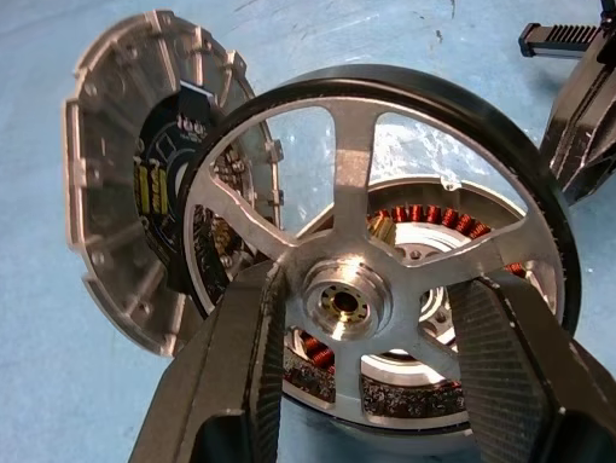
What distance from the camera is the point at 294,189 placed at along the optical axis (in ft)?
0.783

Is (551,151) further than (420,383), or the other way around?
(551,151)

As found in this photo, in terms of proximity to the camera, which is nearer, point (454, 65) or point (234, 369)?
point (234, 369)

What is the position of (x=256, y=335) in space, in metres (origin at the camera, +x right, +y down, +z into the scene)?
(-0.008, 0.017, 0.076)

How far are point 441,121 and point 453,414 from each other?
0.282 ft

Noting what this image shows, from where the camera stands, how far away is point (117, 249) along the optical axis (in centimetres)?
10.5

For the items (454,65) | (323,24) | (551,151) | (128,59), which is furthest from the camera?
(323,24)

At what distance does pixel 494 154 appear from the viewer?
0.078m

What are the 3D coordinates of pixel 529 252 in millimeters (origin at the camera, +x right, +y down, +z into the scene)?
(40, 4, 83)

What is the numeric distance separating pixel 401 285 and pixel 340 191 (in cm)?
2.3

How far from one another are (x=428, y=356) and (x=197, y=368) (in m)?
0.059

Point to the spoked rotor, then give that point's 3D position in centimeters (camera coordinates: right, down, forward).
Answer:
[352,173], at (0.8, -1.1, 9.0)

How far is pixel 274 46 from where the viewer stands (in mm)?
316

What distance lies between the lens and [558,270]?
84 mm

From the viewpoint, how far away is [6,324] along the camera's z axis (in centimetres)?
24.5

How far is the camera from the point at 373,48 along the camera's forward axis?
0.284 metres

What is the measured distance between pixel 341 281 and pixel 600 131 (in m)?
0.122

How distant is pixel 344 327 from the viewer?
0.106 m

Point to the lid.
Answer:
(120,208)
